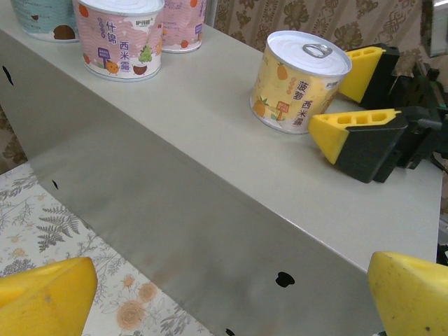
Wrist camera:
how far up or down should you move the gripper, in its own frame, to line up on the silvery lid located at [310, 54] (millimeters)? 59 mm up
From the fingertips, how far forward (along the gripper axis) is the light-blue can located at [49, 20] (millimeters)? 222 mm
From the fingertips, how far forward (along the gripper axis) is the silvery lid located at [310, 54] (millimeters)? 176 mm
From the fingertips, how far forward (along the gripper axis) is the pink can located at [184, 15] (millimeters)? 251 mm
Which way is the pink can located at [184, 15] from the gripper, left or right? Left
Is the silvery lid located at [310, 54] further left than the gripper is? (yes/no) No
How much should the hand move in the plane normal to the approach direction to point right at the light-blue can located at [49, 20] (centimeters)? 17.1 cm to the left; 8.6 cm up
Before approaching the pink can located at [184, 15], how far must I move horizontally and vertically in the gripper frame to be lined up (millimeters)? 46 mm to the left; 92 mm up
